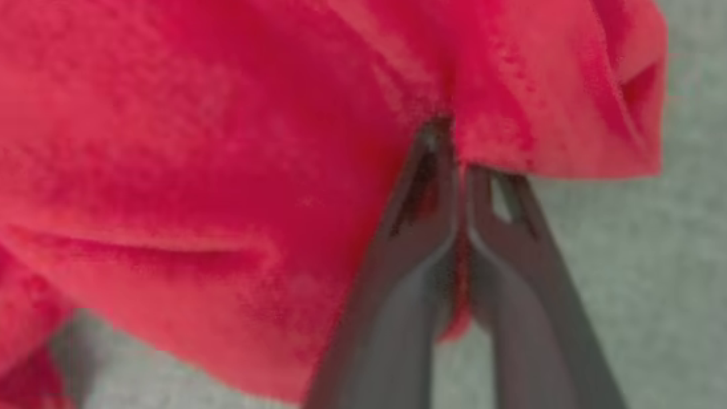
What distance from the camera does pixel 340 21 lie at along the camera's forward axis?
9.6 centimetres

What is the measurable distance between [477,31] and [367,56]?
0.019 metres

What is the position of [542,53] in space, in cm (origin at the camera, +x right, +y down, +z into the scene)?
(2.5, -2.1, 8.5)

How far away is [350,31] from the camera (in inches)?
3.81

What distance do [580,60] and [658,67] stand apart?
0.049 ft

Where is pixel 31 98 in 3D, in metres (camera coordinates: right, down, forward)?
(-0.050, -0.016, 0.102)

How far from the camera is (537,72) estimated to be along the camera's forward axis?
86 millimetres

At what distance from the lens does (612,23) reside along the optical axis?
87mm

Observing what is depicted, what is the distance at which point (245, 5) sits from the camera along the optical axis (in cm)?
9.8

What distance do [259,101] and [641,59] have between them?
0.058 meters

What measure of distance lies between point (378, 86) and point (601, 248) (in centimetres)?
4.5

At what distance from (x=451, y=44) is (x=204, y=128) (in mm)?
39

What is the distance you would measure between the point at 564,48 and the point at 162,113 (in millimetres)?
60

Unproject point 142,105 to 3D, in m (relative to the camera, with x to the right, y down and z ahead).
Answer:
(-0.033, -0.015, 0.101)

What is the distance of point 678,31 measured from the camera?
90 millimetres

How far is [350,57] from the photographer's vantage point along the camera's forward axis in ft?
0.325

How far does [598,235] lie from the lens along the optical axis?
4.09 inches

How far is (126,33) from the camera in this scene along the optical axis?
9.8cm
